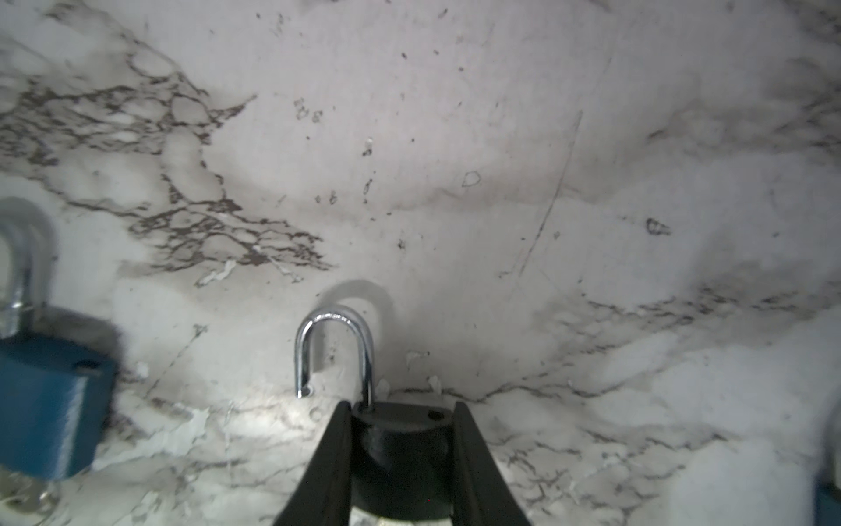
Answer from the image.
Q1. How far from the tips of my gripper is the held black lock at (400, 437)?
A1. 1.2 centimeters

